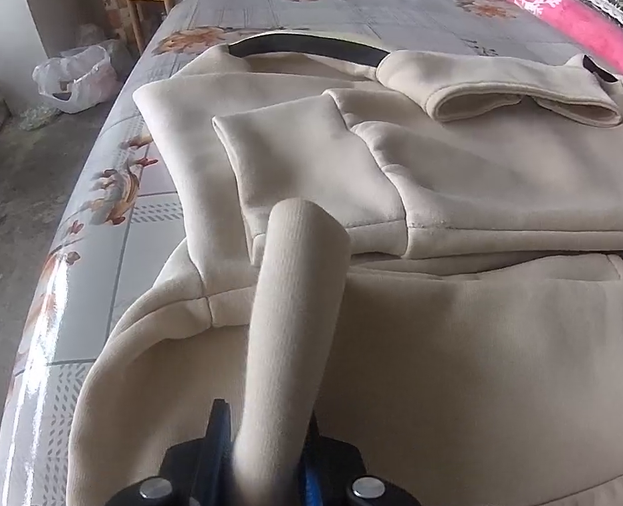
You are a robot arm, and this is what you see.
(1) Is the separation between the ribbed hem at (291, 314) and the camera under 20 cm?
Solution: Yep
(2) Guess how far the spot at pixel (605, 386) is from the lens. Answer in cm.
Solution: 13 cm
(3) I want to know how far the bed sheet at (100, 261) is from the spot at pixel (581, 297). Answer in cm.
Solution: 22 cm
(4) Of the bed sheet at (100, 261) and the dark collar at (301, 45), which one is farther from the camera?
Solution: The dark collar
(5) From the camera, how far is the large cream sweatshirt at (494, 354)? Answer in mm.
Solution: 135 mm
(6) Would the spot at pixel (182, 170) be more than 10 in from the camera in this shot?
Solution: Nope
